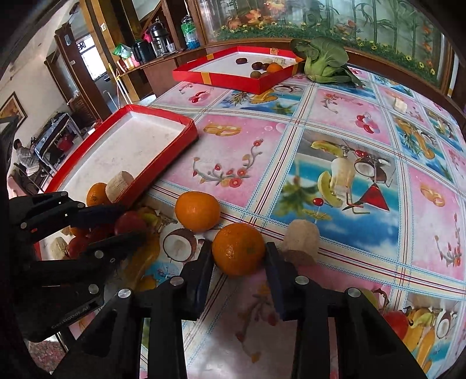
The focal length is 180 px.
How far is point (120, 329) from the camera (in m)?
0.042
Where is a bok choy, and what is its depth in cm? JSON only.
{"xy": [323, 61], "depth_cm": 23.0}
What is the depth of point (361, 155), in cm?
16.2
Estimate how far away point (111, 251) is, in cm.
10.2
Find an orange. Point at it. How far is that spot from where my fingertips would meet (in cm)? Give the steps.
Where the fingertips would meet: at (239, 250), depth ≈ 12.9 cm
Orange: at (238, 254), depth ≈ 10.0 cm
Ahead = object depth - fingertip depth = 10.0 - 12.9 = -2.9 cm
Right of the fingertips ≈ -0.1 cm
Down from the fingertips ≈ -0.6 cm
Total distance = √(ahead² + right² + down²) = √((-2.9)² + (-0.1)² + (-0.6)²) = 3.0 cm
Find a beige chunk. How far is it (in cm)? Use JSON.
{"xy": [300, 239], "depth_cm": 10.7}
